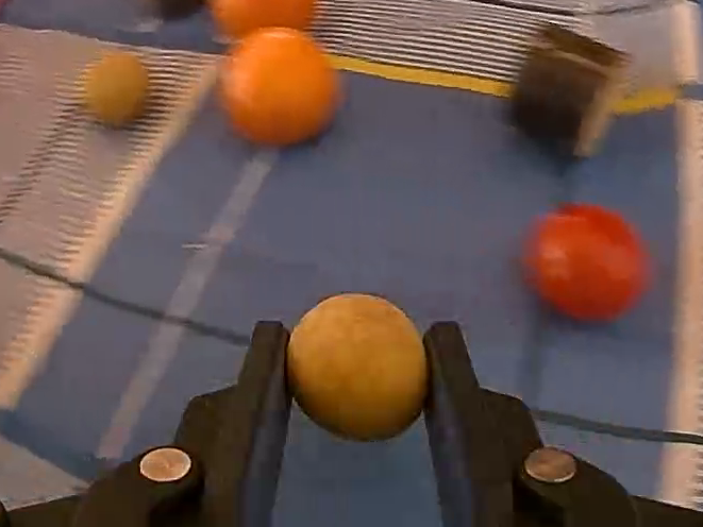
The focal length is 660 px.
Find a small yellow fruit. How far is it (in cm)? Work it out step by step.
Position in the image: (354, 352)
Edge pixels: (357, 294), (357, 439)
Size in the image = 439 - 294 = 145 px
True size ≈ 2.6 cm
Depth = focal length × true size / size in the image = 660 × 2.6 / 145 = 11.8 cm
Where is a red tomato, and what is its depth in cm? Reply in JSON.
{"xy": [584, 260], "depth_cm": 14.9}
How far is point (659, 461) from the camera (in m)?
0.131
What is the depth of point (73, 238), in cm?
19.0
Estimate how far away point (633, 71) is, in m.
0.209
